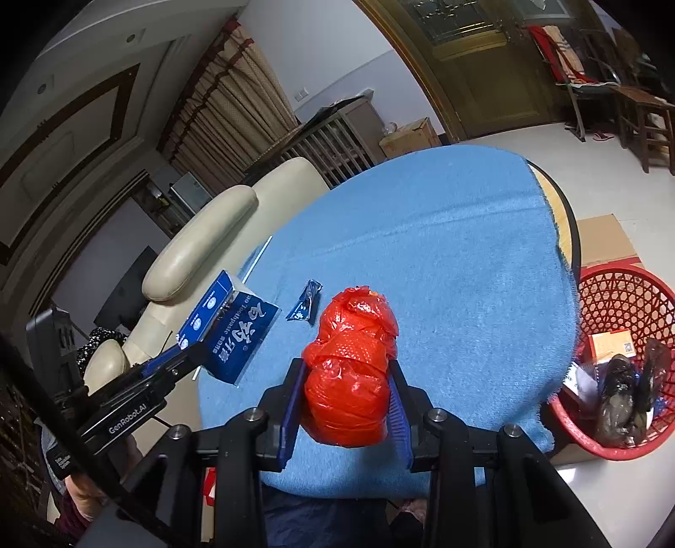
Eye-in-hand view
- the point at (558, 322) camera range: 0.170 meters.
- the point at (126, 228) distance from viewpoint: 2.747 meters.
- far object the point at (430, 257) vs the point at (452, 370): The point at (430, 257).
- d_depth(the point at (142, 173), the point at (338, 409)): 2.748 meters.
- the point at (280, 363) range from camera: 0.371 meters.
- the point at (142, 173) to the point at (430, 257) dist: 4.535 meters.
